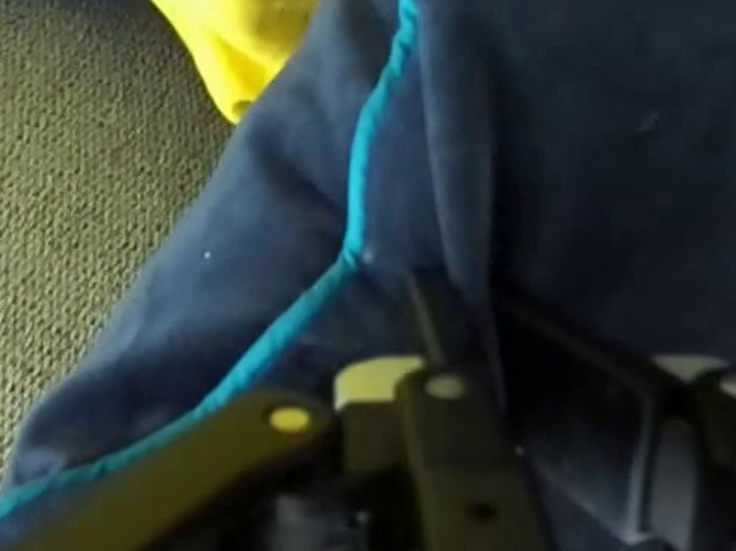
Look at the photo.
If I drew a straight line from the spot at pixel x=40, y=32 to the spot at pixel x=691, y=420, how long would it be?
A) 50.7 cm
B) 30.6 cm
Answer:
B
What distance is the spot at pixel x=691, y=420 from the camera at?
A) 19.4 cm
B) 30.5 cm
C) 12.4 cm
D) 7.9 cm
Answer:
C
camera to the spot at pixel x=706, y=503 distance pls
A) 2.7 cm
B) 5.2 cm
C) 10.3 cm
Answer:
C
